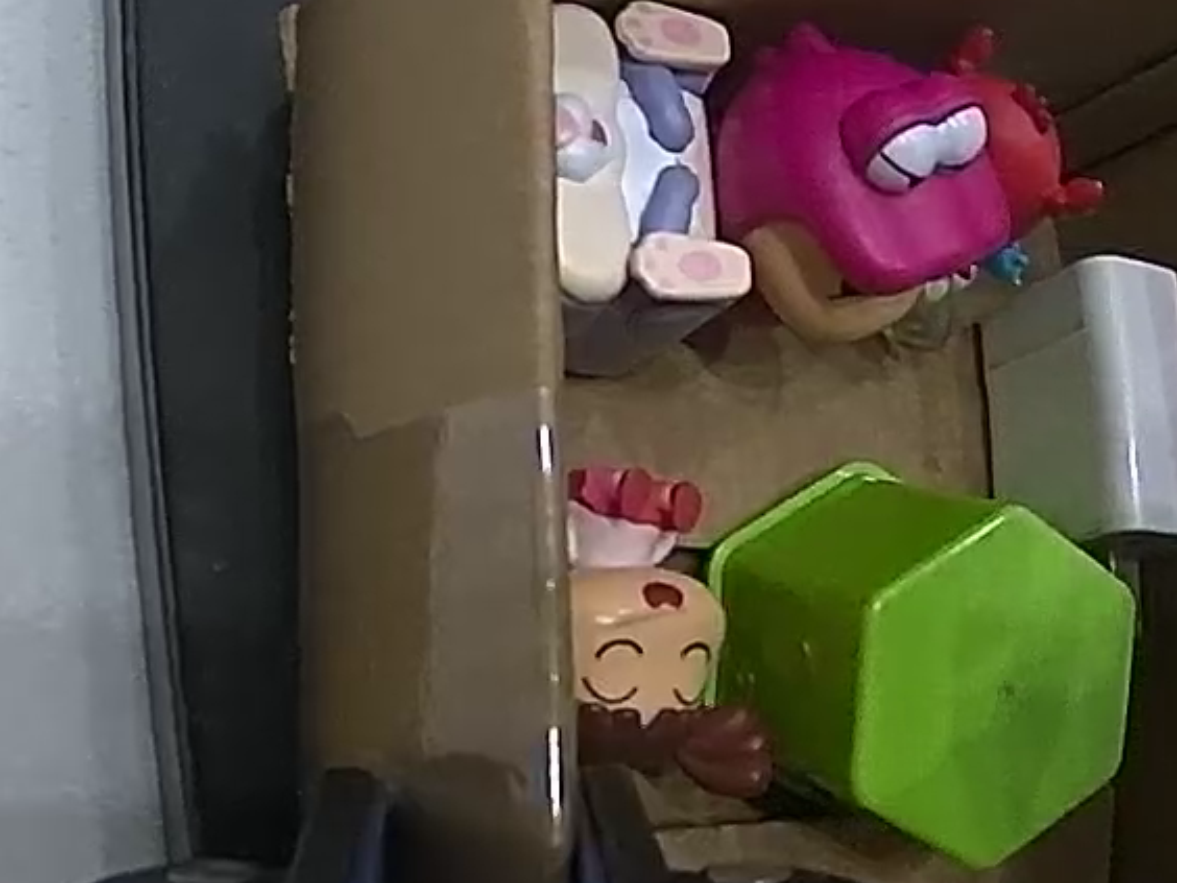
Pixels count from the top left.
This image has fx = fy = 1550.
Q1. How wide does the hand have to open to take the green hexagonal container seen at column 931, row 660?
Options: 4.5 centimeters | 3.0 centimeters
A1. 4.5 centimeters

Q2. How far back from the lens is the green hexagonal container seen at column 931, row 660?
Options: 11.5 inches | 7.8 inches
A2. 7.8 inches

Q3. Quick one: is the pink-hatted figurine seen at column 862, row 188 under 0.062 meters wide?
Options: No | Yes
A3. Yes

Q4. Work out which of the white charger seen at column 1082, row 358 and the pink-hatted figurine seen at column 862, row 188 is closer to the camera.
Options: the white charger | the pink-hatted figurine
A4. the pink-hatted figurine

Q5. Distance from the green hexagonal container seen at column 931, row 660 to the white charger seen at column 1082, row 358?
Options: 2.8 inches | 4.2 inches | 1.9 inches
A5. 2.8 inches

